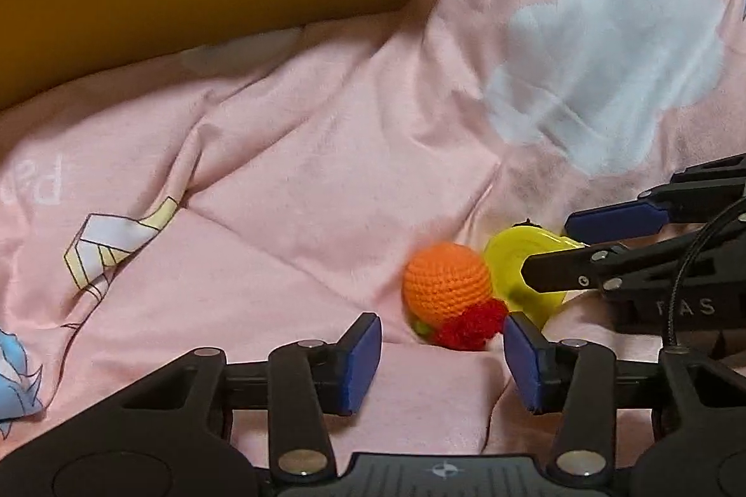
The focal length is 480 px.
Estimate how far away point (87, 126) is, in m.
0.18
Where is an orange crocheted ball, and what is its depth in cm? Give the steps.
Position in the image: (447, 278)
Edge pixels: (405, 302), (482, 259)
Span in the image = √((482 − 405)² + (302 − 259)²) = 88 px
Actual span ≈ 4.0 cm
Depth = focal length × actual span ÷ span in the image = 480 × 4.0 ÷ 88 = 21.8 cm
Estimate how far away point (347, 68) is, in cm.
26.1
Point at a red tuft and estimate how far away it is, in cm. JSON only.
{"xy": [464, 332], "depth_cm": 20.0}
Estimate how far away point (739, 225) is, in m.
0.15
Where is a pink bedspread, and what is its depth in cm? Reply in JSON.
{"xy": [602, 34], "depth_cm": 24.2}
